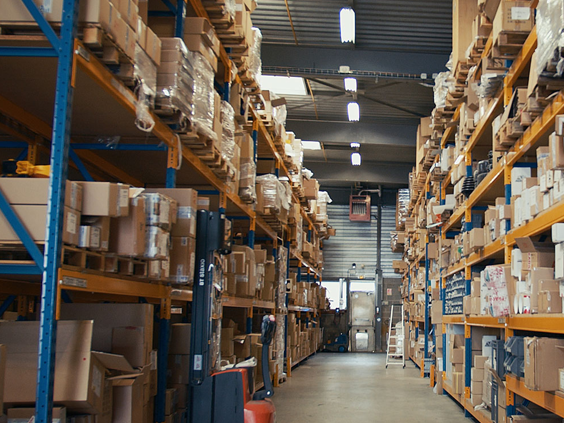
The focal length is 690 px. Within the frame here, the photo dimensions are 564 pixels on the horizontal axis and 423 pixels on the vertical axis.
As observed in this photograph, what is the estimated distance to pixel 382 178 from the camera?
2260cm

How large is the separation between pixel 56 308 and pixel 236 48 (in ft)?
16.9

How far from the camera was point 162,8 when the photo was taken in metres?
7.24

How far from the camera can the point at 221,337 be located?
8808 millimetres

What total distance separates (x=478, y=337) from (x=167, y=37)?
19.6 ft

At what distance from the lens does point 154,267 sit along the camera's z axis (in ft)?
17.8

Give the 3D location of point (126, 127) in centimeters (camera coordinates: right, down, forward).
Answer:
(-128, -70, 590)

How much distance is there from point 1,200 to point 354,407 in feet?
23.5

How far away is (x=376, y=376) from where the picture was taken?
15101 mm

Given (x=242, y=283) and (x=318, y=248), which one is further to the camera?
(x=318, y=248)

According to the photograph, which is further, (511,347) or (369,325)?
(369,325)

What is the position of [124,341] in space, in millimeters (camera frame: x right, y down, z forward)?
(-1208, 1002, 5554)

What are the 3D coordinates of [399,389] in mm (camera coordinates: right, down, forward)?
(2132, 3221, 12402)

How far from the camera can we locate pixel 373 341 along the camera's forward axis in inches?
981

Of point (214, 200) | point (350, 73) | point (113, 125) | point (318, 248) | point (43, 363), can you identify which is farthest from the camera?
point (318, 248)

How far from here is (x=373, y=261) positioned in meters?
26.4

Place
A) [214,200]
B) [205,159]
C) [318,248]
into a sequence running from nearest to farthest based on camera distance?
[205,159] → [214,200] → [318,248]

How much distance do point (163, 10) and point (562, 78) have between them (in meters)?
4.15

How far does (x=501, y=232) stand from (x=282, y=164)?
6442 mm

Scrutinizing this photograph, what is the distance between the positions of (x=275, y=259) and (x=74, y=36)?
8.83 m

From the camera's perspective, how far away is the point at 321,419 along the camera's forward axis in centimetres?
880

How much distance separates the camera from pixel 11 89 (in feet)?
17.0

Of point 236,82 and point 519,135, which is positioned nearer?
point 519,135
